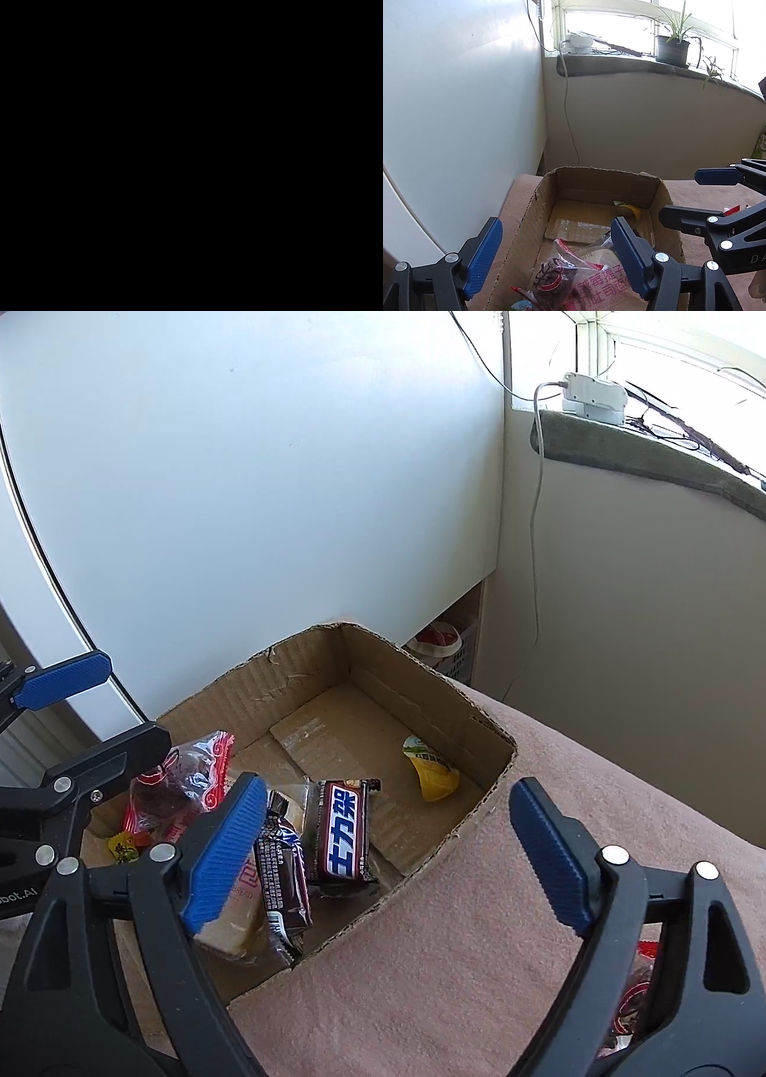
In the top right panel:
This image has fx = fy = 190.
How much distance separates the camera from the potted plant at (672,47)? Its depth is about 562 millimeters.
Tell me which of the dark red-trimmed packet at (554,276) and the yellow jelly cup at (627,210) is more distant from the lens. Farther: the yellow jelly cup
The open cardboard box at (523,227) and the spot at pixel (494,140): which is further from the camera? The spot at pixel (494,140) is further.
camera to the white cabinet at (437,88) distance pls It's 129 millimeters away.
